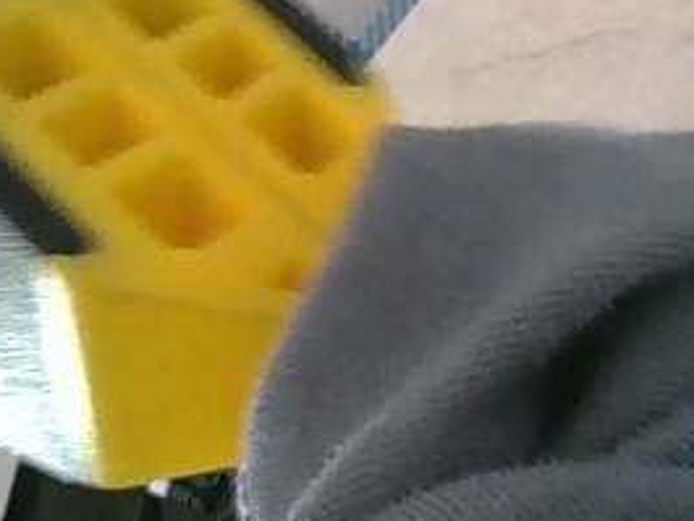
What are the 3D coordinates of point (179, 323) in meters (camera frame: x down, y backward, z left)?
(0.006, -0.098, 0.016)

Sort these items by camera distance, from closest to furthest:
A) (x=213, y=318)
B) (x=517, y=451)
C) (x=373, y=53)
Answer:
(x=517, y=451)
(x=213, y=318)
(x=373, y=53)

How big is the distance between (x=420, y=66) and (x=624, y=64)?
6.63 inches

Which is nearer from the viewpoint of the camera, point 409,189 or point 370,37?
point 409,189

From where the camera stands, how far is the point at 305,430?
7.9 cm

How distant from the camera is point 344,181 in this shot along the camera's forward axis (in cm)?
11.1

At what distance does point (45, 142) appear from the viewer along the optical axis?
0.102 m

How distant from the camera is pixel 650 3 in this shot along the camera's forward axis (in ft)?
1.611

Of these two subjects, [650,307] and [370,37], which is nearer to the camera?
[650,307]

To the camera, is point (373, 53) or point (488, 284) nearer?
point (488, 284)

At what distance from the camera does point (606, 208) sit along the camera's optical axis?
82mm

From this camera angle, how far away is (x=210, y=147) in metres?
0.108

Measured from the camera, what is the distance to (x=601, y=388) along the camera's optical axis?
0.255ft

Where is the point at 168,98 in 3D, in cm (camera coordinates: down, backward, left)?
(-1.8, -11.0, 1.9)

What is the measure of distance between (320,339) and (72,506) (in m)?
0.410

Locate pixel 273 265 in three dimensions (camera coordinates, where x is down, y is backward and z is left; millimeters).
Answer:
(0, -103, 7)

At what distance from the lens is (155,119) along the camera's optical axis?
108 mm

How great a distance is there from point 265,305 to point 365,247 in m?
0.019

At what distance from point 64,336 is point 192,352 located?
13mm

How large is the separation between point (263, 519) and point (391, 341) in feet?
0.055

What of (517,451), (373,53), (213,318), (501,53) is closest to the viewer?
(517,451)

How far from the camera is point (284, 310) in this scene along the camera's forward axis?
0.100 metres

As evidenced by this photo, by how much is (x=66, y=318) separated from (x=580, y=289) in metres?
0.048
